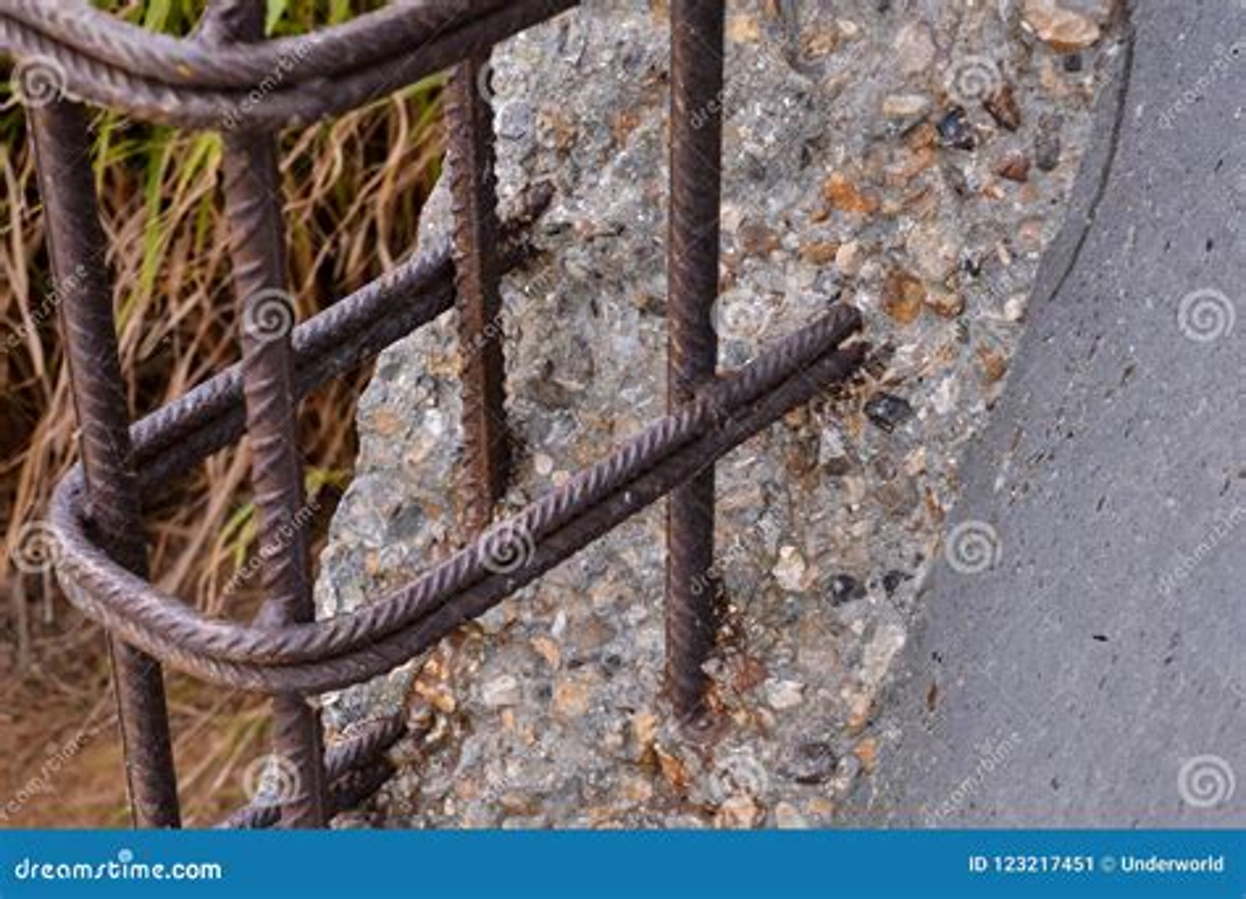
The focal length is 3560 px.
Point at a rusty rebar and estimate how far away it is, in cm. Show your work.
Location: (440, 584)
Opposite edges: (148, 647), (858, 324)
Size in pixels = √((858 − 148)² + (647 − 324)²) = 780 px
Real size ≈ 26.6 cm
Depth = focal length × real size / size in pixels = 3560 × 26.6 / 780 = 121.4 cm
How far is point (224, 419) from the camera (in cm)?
132.7
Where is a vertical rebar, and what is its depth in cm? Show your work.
Location: (106, 437)
Opposite edges: (53, 101), (159, 826)
Size in pixels = √((159 − 53)² + (826 − 101)²) = 733 px
Real size ≈ 25.4 cm
Depth = focal length × real size / size in pixels = 3560 × 25.4 / 733 = 123.4 cm
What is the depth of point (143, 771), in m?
1.313
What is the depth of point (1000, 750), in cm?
133.6
